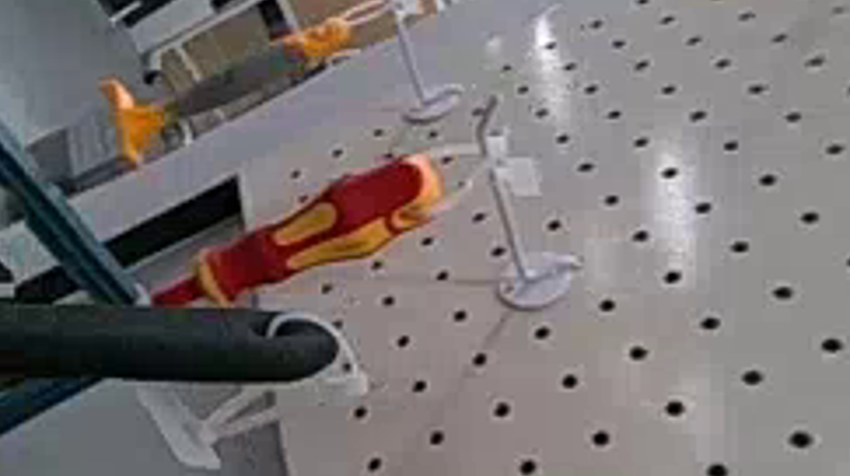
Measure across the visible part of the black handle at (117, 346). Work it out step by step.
True size ≈ 1.2 cm
Opposite edges: (117, 375), (119, 309)
Size in pixels = √((119 - 117)² + (375 - 309)²) = 66 px
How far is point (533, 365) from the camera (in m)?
0.315
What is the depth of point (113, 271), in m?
0.237
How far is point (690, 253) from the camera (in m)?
0.318
